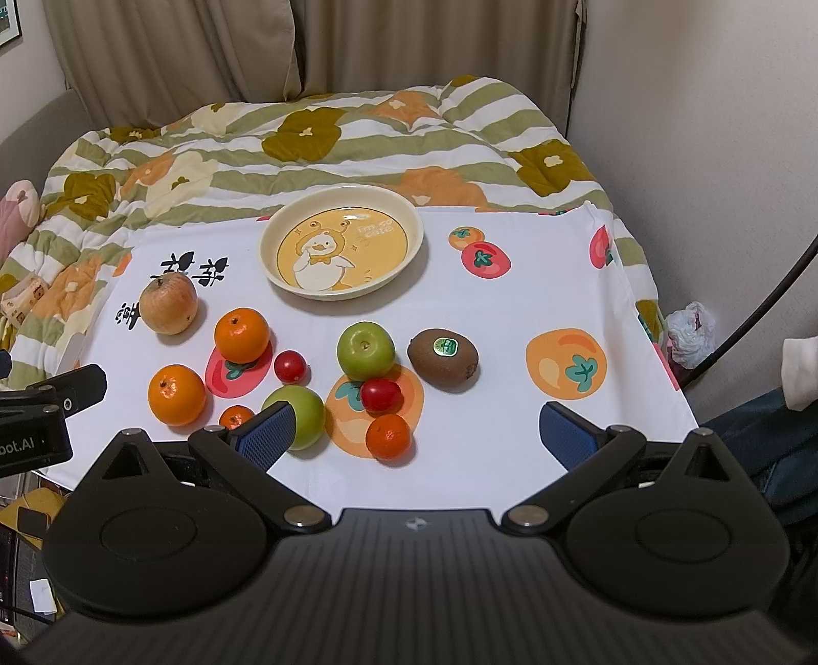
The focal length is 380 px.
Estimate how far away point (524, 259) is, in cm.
45.2
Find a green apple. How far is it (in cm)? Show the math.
Position in the image: (364, 345)
Edge pixels: (337, 357), (393, 344)
Size in the image = √((393 - 337)² + (357 - 344)²) = 57 px
Actual size ≈ 5.0 cm
Distance = focal length · actual size / size in the image = 380 · 5.0 / 57 = 33.3 cm
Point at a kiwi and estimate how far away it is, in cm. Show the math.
Position in the image: (444, 358)
Edge pixels: (410, 341), (474, 373)
Size in the image = √((474 - 410)² + (373 - 341)²) = 72 px
Actual size ≈ 6.4 cm
Distance = focal length · actual size / size in the image = 380 · 6.4 / 72 = 33.8 cm
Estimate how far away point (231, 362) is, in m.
0.366
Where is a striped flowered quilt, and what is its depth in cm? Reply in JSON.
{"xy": [470, 141], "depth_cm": 89.6}
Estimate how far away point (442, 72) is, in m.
1.241
